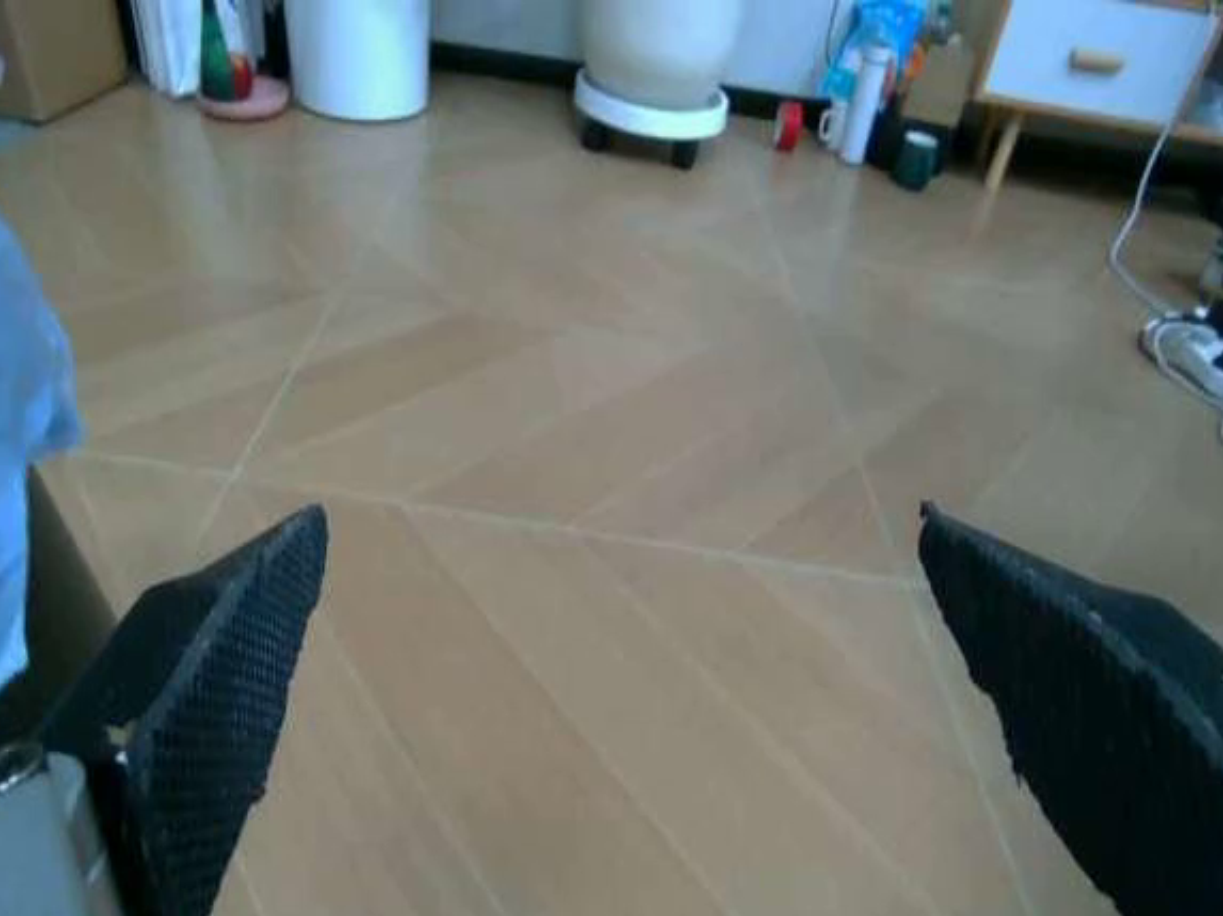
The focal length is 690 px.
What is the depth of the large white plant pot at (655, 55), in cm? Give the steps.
True size ≈ 34.1 cm
Opposite edges: (585, 55), (728, 55)
Size in the image = 728 - 585 = 143 px
Distance from the camera = focal length * true size / size in the image = 690 * 34.1 / 143 = 164.5 cm
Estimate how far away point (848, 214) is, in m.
1.627
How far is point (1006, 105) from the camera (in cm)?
175.3
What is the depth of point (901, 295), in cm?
136.6
